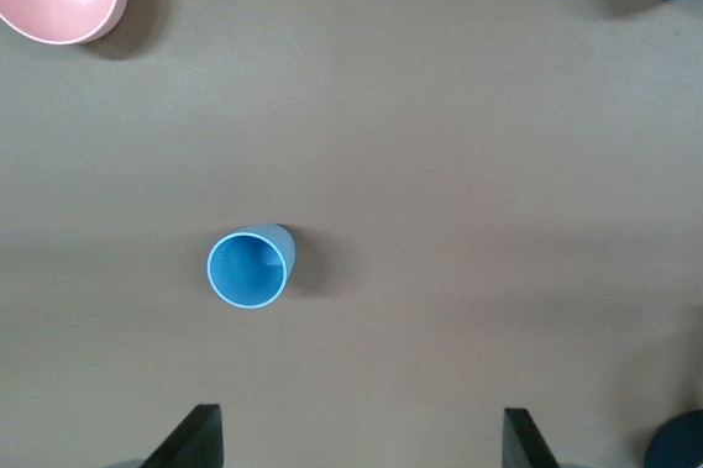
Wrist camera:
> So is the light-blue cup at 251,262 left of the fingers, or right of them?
left
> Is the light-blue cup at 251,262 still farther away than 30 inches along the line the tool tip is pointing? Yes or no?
no
